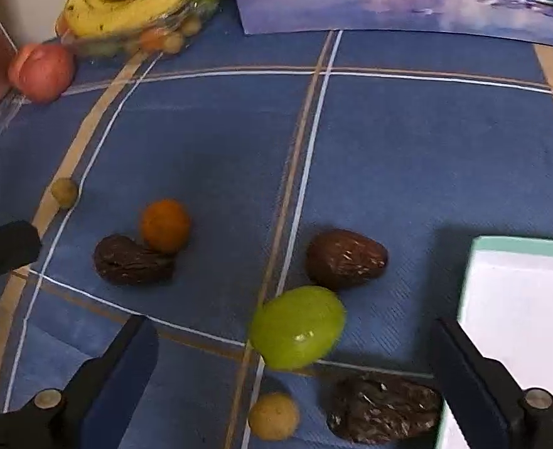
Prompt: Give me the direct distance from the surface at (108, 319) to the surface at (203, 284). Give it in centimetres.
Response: 7.5 centimeters

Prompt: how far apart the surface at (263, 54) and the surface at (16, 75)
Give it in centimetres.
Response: 34.9 centimeters

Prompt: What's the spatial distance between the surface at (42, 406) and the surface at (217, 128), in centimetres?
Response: 26.1 centimeters

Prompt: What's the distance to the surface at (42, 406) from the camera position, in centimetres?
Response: 6.6 centimeters

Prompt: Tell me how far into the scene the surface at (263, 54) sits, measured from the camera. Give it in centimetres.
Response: 33.8 centimeters

